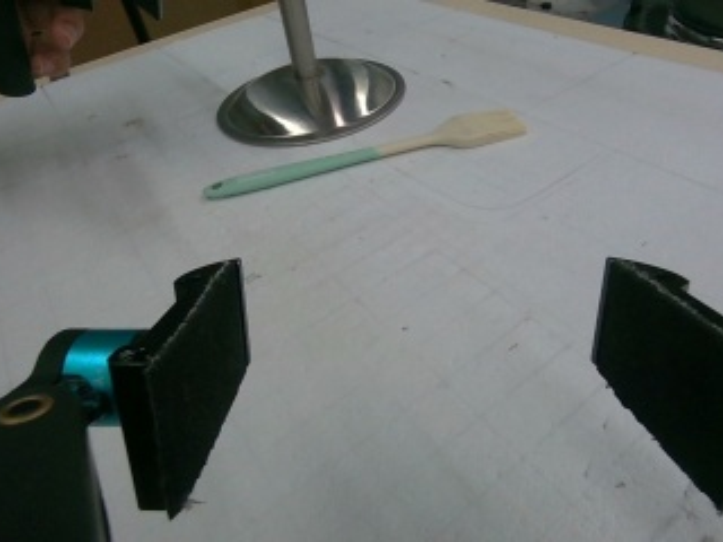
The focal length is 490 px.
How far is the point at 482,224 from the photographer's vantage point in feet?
0.821

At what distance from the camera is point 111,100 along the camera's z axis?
1.469ft

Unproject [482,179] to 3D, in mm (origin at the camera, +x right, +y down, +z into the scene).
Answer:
(69, -52, 279)

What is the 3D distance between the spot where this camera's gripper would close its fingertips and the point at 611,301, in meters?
0.042

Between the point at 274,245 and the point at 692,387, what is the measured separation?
213 millimetres

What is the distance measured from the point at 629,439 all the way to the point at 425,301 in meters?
0.093

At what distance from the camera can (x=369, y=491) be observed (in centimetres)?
16.0

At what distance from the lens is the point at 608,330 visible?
0.315 ft

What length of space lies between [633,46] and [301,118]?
0.889ft

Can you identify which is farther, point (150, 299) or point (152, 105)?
point (152, 105)

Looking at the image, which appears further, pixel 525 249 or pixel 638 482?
pixel 525 249

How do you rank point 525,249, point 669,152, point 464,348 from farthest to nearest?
1. point 669,152
2. point 525,249
3. point 464,348

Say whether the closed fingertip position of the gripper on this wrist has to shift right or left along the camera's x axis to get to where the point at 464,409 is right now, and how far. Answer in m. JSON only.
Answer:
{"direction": "right", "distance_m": 0.026}

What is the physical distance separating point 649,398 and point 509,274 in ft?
0.461

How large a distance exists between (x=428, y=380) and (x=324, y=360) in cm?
4.3

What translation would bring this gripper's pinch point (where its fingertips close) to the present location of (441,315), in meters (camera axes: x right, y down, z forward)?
(0.024, 0.013, 0.098)

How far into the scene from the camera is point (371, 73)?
1.286 feet

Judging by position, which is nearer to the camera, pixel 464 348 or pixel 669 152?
pixel 464 348

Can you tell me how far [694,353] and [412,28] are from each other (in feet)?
1.569

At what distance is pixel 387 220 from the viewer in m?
0.263

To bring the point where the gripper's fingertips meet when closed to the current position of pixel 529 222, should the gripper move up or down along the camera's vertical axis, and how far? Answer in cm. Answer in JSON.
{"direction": "up", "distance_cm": 3.1}

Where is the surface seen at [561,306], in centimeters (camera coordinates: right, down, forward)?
(8.4, 1.5, 20.4)

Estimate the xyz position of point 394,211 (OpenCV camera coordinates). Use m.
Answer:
(0.018, -0.033, 0.269)

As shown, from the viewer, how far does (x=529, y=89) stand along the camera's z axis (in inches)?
13.88

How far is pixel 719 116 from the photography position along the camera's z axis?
29.4cm

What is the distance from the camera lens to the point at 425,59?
417mm

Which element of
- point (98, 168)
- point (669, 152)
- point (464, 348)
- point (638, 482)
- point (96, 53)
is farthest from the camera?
point (96, 53)
